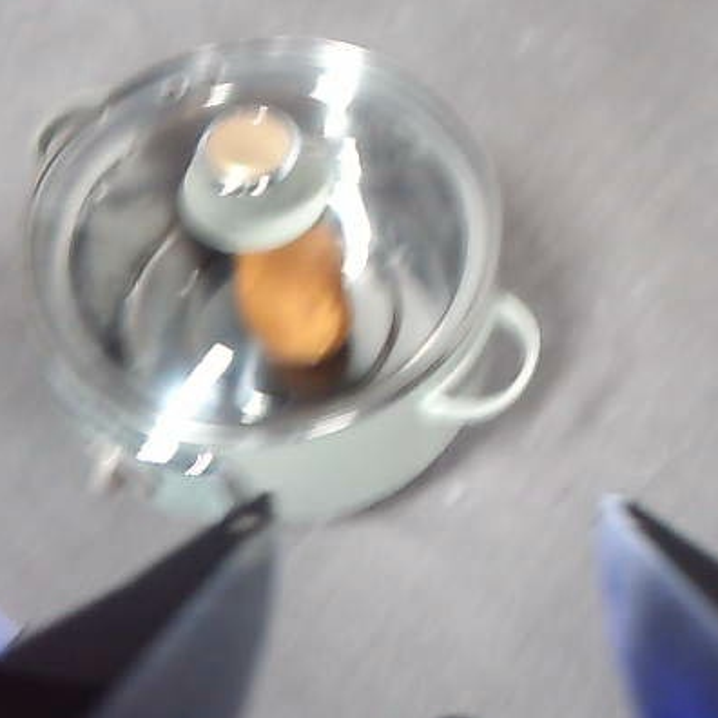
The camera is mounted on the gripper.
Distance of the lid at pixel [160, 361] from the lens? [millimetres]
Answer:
486
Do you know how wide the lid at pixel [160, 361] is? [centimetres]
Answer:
23.6
